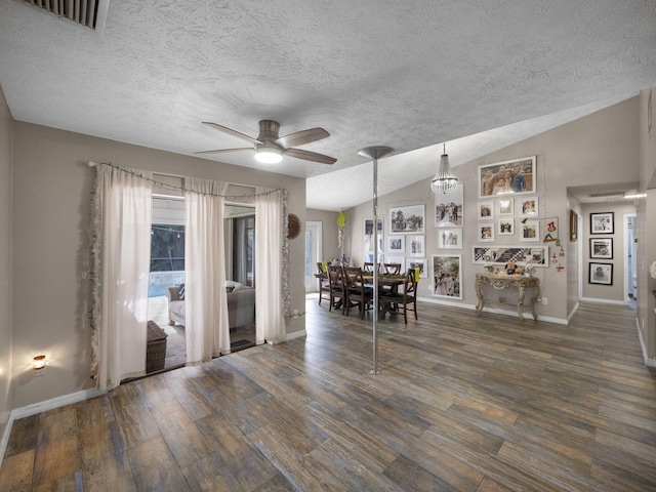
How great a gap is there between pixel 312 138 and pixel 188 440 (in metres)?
2.41

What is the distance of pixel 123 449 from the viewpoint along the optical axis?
6.30 ft

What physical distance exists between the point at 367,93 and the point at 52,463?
129 inches

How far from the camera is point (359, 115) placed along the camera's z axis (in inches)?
89.7

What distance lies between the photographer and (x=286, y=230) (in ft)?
13.3

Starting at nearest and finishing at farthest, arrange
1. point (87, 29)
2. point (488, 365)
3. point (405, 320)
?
point (87, 29) < point (488, 365) < point (405, 320)

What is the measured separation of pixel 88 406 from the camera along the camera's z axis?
244 centimetres

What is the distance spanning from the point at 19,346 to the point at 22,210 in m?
1.14

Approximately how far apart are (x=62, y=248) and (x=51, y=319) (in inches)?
24.8

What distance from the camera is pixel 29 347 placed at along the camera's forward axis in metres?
2.33

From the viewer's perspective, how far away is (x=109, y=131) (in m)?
2.54

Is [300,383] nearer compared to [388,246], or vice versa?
[300,383]

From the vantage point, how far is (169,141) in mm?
2811

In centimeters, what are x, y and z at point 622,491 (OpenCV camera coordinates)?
(168, 140, 156)

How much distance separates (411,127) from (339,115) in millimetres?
722

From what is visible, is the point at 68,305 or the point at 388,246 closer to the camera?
the point at 68,305

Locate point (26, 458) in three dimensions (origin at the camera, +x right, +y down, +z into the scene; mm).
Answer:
(-2031, 1431, 1842)

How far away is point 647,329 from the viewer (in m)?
3.27

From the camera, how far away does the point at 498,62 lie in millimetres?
1599

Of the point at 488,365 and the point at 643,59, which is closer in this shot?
the point at 643,59

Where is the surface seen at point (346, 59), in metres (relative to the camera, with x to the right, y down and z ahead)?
(0.11, -1.07, 1.58)

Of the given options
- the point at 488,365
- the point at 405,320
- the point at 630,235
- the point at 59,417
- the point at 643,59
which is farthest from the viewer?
the point at 630,235

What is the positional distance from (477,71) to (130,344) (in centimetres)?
378
